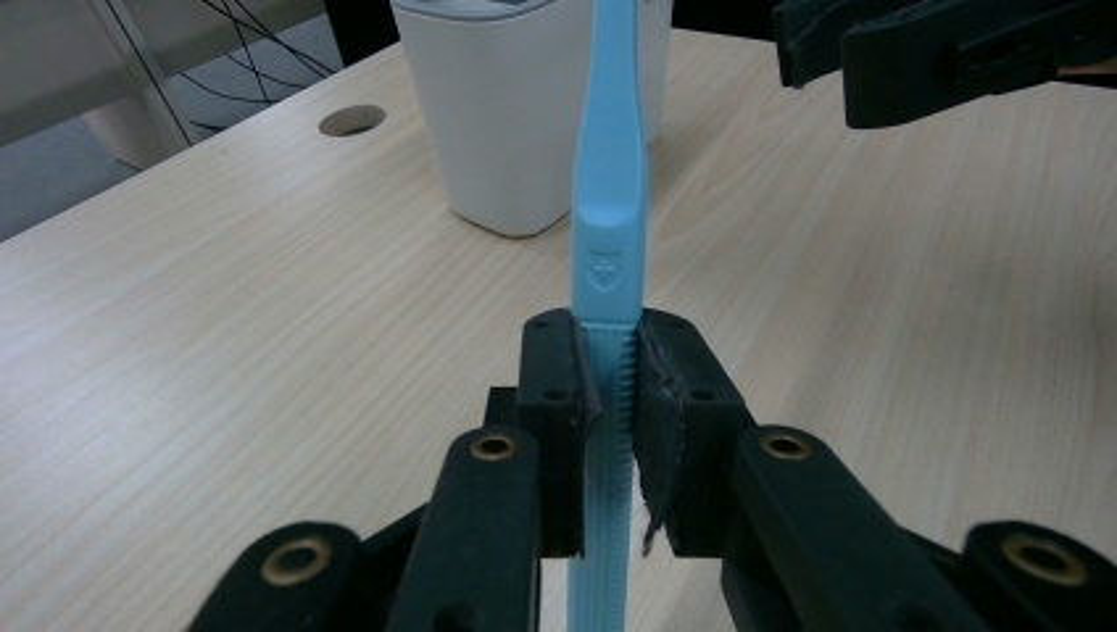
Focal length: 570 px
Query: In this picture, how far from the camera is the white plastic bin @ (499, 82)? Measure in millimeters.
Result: Relative to the camera, the white plastic bin @ (499, 82) sits at a depth of 239 millimetres.
